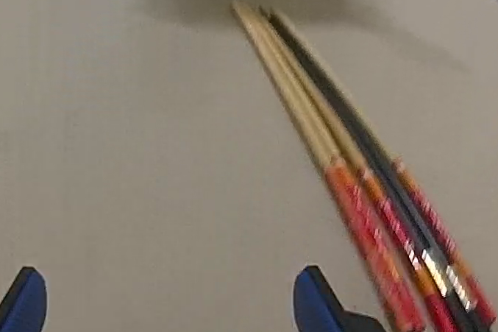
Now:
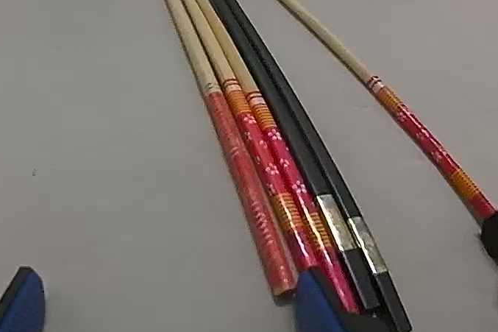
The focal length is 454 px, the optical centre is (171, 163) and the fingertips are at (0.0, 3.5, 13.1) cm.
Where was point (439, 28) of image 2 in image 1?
[497, 104]
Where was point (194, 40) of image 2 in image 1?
[304, 117]
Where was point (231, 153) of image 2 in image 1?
[350, 225]
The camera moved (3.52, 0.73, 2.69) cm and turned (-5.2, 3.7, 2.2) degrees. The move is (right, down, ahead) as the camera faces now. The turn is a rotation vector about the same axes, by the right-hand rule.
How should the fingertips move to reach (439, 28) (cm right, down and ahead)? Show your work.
In image 1: (497, 104)
Lens distortion: too large to triangulate
Depth by eye ≈ 20.2 cm
Right of the camera ≈ 14.2 cm
Down from the camera ≈ -7.2 cm
Offset = (right, down, depth) - fingertips = (14.2, -7.2, 20.2) - (0.0, 3.5, 13.1) = (14.2, -10.7, 7.1) cm
If I closed now, would that point be between the fingertips? no
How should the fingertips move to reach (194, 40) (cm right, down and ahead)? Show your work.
In image 1: (304, 117)
Lens distortion: small
Corrected for the turn = (304, 117) rotated by (5.2, -3.7, -2.2) degrees = (272, 71)
Parallax in x = 272 - 194 = 78 px
Pixels from centre = 272 - 171 = 101 px
Depth = (focal length · move right - pixels from centre · move ahead) / parallax = (454 · 3.52 - 101 · 2.69) / 78 = (1598.08 - 271.69) / 78 = 1326.39 / 78 = 17.0 cm
Right of the camera ≈ 0.9 cm
Down from the camera ≈ -4.8 cm
Offset = (right, down, depth) - fingertips = (0.9, -4.8, 17.0) - (0.0, 3.5, 13.1) = (0.9, -8.3, 3.9) cm
If I closed now, would that point be between the fingertips? no
